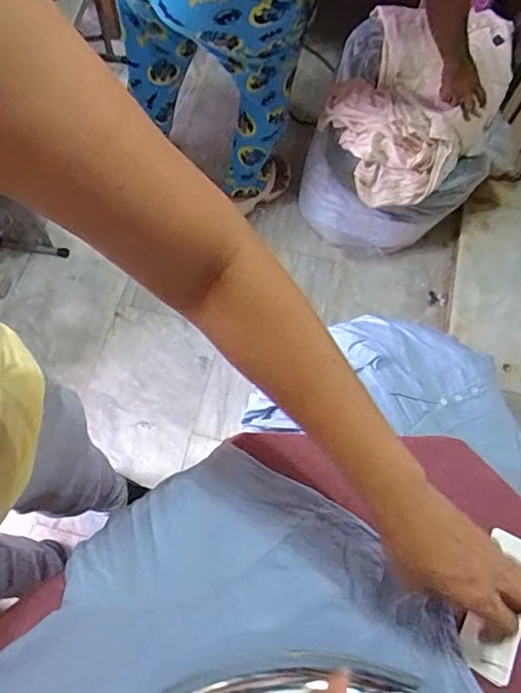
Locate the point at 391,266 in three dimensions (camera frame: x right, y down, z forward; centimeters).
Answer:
(38.5, -23.8, 160.9)

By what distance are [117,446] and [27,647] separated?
89.3 cm

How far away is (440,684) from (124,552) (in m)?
0.294

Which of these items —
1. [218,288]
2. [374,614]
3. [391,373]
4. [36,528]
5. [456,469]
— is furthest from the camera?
[36,528]

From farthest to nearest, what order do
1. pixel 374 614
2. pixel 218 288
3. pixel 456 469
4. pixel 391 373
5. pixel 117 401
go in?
pixel 117 401, pixel 391 373, pixel 456 469, pixel 374 614, pixel 218 288

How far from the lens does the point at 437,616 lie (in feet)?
1.600

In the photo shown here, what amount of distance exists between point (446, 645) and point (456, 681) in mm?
26

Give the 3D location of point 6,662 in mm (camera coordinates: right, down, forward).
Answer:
(-215, 267, 466)

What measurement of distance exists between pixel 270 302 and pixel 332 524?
25.8 centimetres

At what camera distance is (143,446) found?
1.362m

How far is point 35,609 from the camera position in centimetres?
49.1

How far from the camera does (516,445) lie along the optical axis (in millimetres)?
854

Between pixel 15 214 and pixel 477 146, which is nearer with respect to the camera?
pixel 477 146

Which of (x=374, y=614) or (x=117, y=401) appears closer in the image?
(x=374, y=614)

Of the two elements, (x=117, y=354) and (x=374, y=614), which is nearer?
(x=374, y=614)

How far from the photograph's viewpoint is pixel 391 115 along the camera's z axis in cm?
125.4

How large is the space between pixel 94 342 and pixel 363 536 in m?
1.118

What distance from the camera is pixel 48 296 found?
1.508m

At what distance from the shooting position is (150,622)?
0.481 m

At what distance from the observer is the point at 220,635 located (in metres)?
0.477

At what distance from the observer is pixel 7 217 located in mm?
1481

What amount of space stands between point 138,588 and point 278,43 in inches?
39.35

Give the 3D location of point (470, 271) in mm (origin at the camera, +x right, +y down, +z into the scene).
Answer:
(609, -219, 1588)
